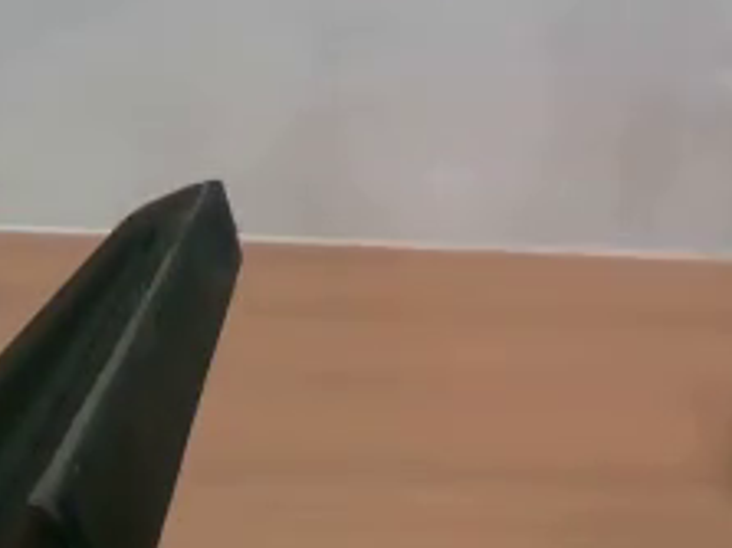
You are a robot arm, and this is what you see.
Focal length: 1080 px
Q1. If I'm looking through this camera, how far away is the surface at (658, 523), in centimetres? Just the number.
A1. 62

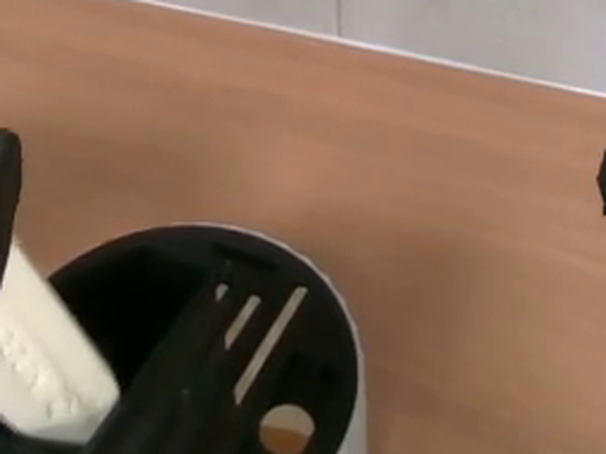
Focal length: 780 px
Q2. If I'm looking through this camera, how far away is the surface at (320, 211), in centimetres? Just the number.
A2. 62

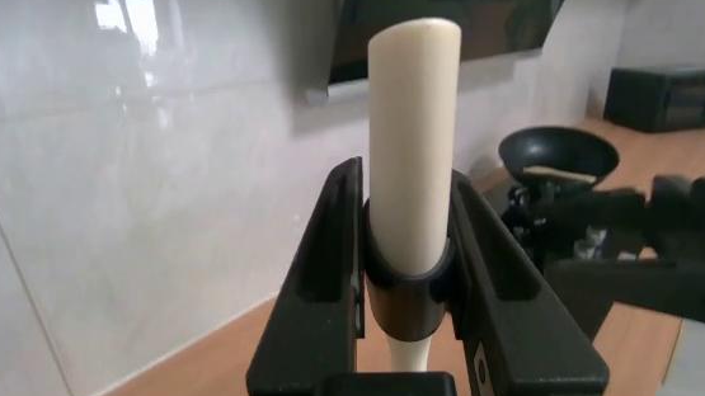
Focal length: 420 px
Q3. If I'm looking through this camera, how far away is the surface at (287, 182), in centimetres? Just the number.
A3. 79

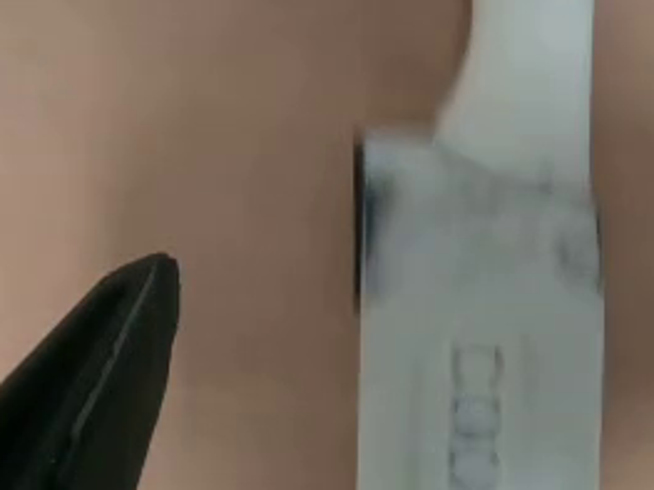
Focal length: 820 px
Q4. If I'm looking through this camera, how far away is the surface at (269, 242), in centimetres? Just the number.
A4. 15

